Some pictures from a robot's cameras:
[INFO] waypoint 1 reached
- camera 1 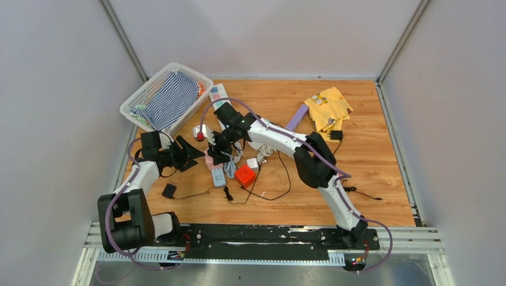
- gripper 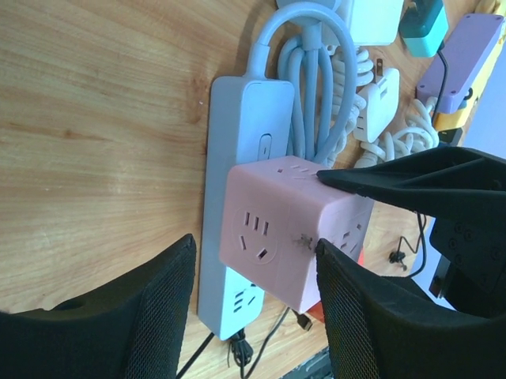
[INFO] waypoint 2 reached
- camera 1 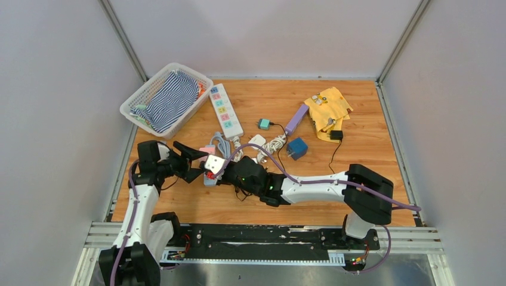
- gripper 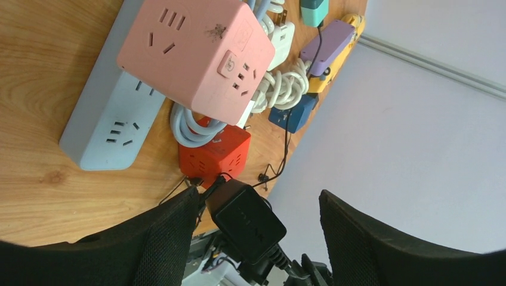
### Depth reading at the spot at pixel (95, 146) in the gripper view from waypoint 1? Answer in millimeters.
150 millimetres

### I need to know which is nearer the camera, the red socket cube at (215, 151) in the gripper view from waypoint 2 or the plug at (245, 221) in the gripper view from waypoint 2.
The plug

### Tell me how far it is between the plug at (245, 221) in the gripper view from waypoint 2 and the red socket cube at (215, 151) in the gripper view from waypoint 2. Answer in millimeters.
135 millimetres

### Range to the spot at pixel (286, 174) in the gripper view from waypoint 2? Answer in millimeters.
949 millimetres

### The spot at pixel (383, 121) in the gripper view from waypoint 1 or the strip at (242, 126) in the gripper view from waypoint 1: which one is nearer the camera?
The strip at (242, 126) in the gripper view from waypoint 1

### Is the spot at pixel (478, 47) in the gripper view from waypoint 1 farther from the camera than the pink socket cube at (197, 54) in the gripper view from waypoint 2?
Yes

